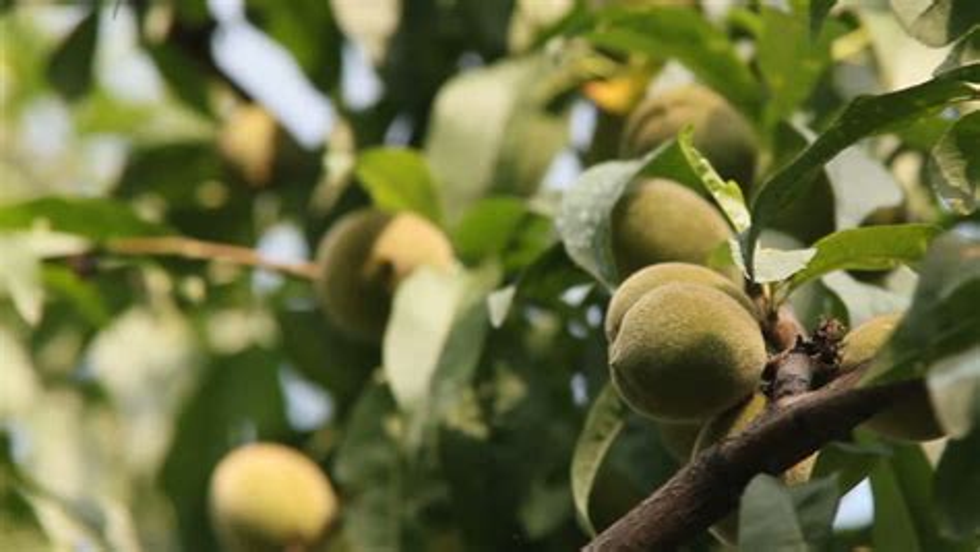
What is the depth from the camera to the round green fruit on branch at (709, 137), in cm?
152.5
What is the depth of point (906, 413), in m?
1.29
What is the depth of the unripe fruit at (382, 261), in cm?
160.4
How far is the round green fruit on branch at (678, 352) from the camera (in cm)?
130.6
